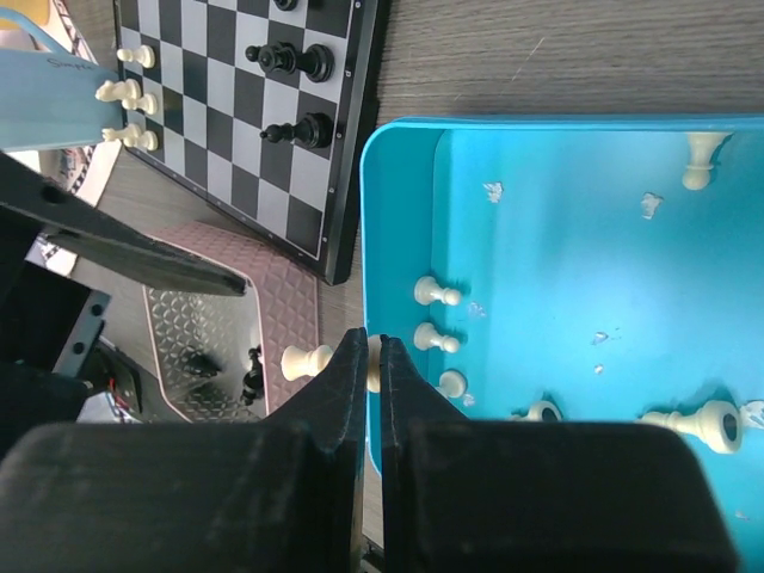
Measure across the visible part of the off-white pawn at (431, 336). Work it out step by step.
Real size ≈ 2.3 cm
Endpoints: (414, 335), (456, 339)
Apparent size = √((456 - 414)² + (339 - 335)²) = 42 px
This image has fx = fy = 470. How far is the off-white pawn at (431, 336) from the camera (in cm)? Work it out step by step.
Depth = focal length · real size / apparent size = 470 · 2.3 / 42 = 25.7 cm
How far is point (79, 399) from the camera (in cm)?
21.8
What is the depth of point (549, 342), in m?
0.23
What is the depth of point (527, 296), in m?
0.23
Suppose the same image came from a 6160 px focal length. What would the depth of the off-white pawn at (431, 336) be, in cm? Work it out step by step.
Depth = focal length · real size / apparent size = 6160 · 2.3 / 42 = 337.3 cm
